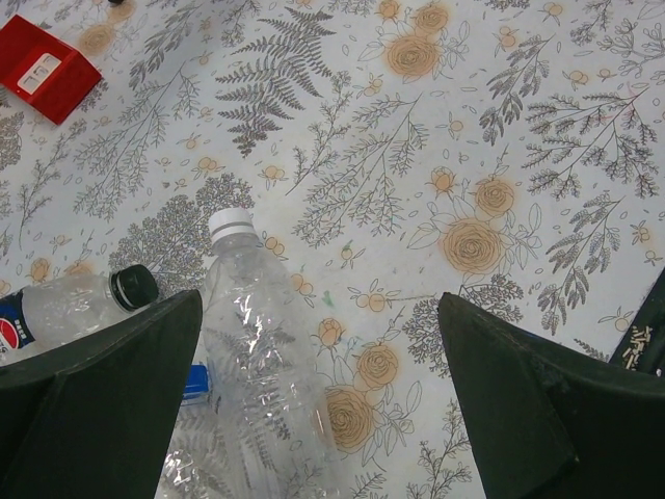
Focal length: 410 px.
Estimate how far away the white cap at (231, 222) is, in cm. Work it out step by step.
Real size ≈ 2.8 cm
Opposite edges: (209, 228), (251, 218)
Size in pixels = √((251 − 209)² + (228 − 218)²) = 43 px
Depth = focal length × real size ÷ size in pixels = 410 × 2.8 ÷ 43 = 26.7 cm
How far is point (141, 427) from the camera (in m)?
0.105
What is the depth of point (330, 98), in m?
0.340
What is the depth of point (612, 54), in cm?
31.0
